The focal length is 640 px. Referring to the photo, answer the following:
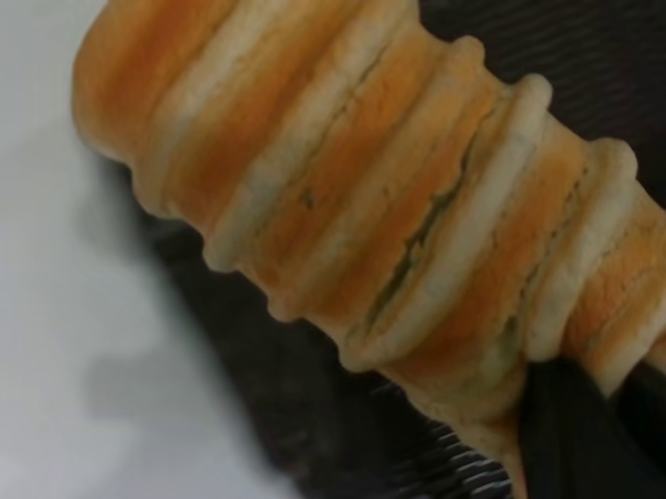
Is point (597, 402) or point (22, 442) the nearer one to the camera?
point (597, 402)

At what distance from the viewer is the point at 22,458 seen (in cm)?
26.5

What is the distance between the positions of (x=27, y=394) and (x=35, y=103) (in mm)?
120

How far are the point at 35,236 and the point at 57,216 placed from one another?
0.012m

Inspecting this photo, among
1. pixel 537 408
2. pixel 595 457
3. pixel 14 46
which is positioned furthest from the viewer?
pixel 14 46

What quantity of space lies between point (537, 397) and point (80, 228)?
21.3 centimetres

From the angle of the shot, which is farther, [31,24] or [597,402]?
[31,24]

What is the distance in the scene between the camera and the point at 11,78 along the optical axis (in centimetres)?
26.2

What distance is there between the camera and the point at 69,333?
0.882 feet

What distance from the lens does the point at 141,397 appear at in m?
0.276

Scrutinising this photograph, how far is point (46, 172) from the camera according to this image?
26.6 cm

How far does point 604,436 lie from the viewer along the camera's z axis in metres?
0.096

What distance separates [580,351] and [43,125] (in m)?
0.235

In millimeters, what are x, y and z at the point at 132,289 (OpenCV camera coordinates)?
(-89, 14, 274)

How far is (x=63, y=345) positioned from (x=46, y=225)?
2.00 inches

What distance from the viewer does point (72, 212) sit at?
0.880 feet

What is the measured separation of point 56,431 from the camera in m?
0.268

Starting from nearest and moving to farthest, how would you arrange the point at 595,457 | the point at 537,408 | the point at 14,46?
the point at 595,457
the point at 537,408
the point at 14,46

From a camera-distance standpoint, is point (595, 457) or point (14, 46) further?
point (14, 46)

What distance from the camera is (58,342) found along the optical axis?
0.268m

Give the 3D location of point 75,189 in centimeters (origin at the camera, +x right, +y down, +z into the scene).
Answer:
(-11.1, -2.8, 26.9)

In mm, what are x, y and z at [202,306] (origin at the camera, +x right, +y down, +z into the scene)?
(-60, 22, 280)

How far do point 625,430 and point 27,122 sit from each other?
25.3cm
